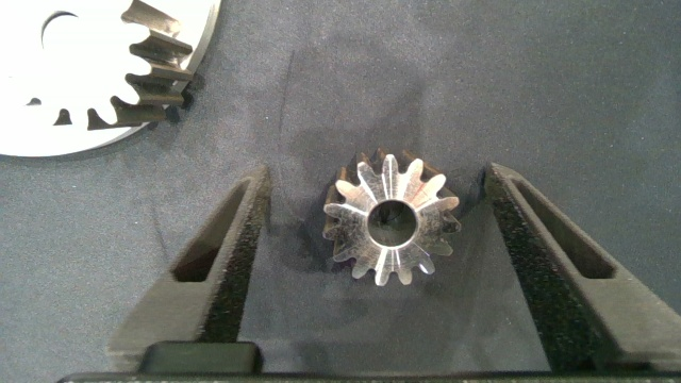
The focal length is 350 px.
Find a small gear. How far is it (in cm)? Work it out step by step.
Pixel: (391, 221)
Endpoints: (392, 154), (392, 271)
Span in pixels = 271 - 154 = 117 px
True span ~ 3.6 cm
Depth = focal length * true span / span in pixels = 350 * 3.6 / 117 = 10.8 cm
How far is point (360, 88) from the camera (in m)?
0.120
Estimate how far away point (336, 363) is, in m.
0.147
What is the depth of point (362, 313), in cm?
14.1
